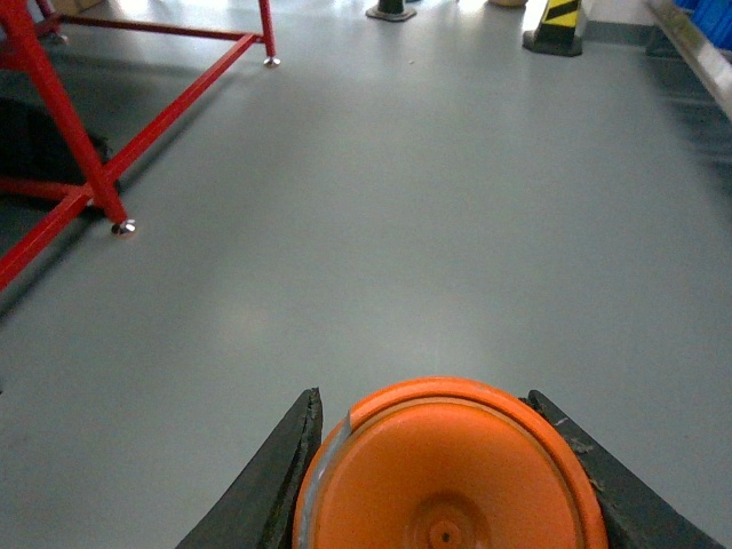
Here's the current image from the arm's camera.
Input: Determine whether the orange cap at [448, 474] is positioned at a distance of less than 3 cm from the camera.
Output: Nope.
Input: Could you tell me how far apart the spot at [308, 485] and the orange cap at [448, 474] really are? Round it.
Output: About 2 cm.
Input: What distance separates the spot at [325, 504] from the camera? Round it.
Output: I'd say 7 cm.
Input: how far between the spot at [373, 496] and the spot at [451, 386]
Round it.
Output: They're about 2 cm apart.
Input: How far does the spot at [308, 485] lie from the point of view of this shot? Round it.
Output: It's 7 cm away.
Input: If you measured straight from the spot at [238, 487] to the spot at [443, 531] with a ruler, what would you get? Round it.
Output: About 3 cm apart.
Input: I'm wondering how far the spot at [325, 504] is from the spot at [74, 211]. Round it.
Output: Around 165 cm.
